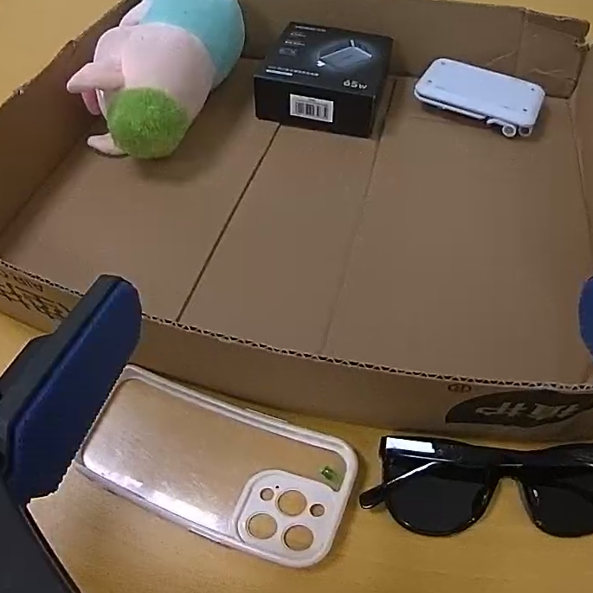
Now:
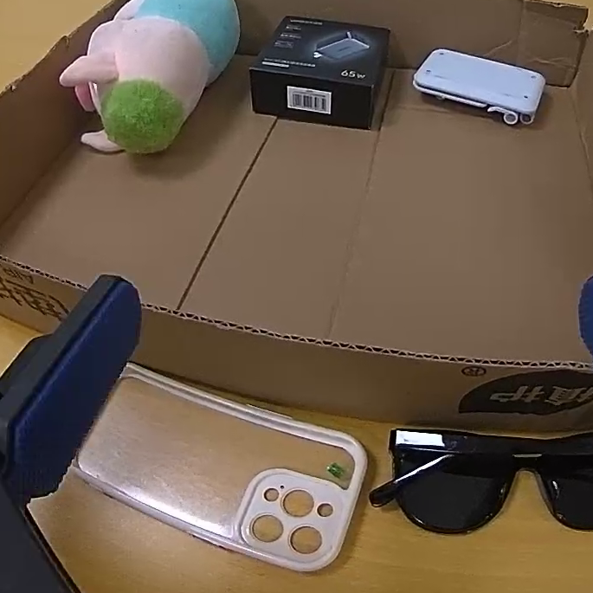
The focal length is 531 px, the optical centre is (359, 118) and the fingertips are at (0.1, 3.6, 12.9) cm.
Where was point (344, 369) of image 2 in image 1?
[338, 379]
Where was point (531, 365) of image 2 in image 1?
[514, 385]
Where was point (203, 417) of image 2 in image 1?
[202, 418]
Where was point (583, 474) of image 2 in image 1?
[564, 483]
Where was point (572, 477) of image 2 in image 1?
[554, 485]
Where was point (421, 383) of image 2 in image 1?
[410, 396]
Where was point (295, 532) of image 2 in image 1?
[289, 530]
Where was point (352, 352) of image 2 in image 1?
[345, 367]
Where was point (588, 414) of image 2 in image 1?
[569, 427]
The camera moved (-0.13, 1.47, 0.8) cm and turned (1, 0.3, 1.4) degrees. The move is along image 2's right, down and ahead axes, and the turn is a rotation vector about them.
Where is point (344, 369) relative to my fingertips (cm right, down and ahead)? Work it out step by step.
Match in image 1: (338, 379)
Lens distortion: too large to triangulate
Depth ≈ 19.4 cm
Right of the camera ≈ -0.6 cm
Down from the camera ≈ 9.9 cm
From the fingertips = (right, down, depth) − fingertips = (-0.6, 9.9, 19.4) − (0.1, 3.6, 12.9) = (-0.7, 6.3, 6.5) cm
Is that point where the fingertips would close? no
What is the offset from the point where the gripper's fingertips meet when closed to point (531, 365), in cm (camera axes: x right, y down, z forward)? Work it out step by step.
Match in image 1: (514, 385)
Lens distortion: too large to triangulate
Depth ≈ 17.3 cm
Right of the camera ≈ 6.3 cm
Down from the camera ≈ 9.1 cm
From the fingertips = (right, down, depth) − fingertips = (6.3, 9.1, 17.3) − (0.1, 3.6, 12.9) = (6.2, 5.5, 4.4) cm
Is that point where the fingertips would close? no
